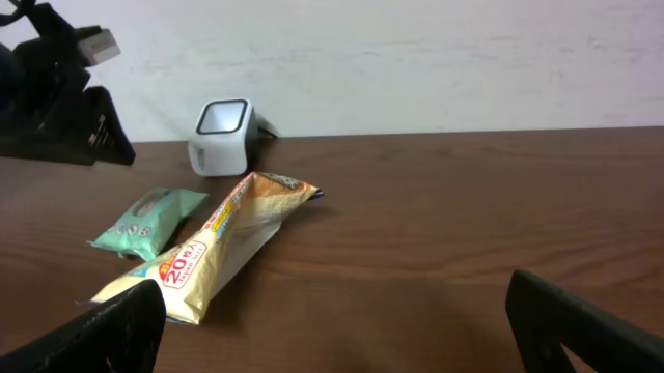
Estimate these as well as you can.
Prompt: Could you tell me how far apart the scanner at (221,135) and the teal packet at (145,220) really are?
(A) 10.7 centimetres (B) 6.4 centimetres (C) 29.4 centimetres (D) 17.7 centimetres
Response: (D) 17.7 centimetres

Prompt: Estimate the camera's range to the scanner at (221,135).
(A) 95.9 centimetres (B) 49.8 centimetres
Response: (B) 49.8 centimetres

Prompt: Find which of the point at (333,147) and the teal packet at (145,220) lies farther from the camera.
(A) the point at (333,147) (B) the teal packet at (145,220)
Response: (A) the point at (333,147)

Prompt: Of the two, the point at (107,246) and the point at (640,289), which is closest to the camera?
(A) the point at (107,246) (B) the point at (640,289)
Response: (B) the point at (640,289)

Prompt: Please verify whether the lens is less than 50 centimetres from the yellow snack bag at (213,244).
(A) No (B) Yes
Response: (B) Yes

